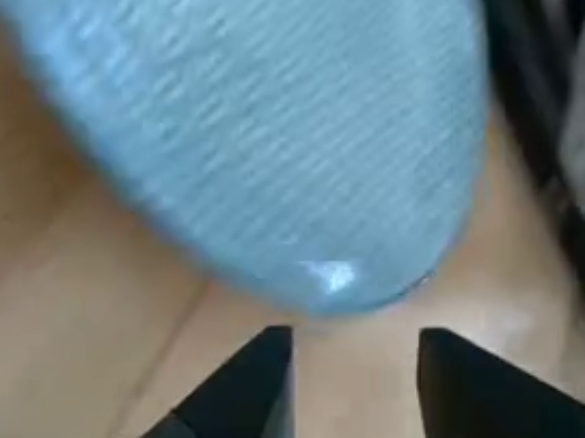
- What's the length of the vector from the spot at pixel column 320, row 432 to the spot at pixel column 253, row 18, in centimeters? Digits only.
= 10.5
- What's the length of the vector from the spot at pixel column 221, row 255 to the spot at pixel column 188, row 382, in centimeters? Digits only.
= 2.7
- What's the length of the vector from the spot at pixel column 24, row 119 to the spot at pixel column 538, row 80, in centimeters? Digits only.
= 27.0
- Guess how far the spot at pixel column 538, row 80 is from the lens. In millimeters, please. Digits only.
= 334
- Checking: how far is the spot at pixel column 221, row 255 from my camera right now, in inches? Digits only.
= 5.8
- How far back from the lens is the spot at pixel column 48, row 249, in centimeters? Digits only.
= 12.6
